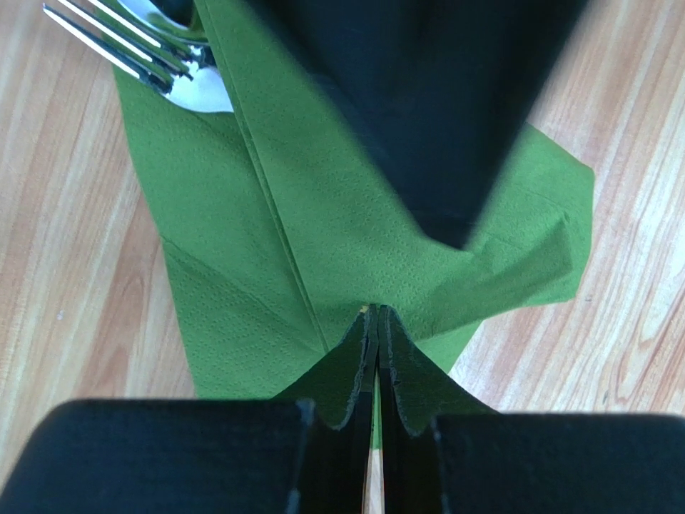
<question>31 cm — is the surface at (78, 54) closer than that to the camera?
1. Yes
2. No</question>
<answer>1</answer>
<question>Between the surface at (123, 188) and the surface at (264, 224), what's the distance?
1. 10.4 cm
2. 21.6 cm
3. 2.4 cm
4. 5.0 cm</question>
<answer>4</answer>
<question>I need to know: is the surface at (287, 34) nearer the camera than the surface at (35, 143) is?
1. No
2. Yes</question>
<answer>2</answer>
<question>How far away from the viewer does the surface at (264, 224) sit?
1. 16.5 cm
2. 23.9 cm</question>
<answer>1</answer>
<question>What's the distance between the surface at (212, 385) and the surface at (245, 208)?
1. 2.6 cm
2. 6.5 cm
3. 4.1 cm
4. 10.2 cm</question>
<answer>2</answer>
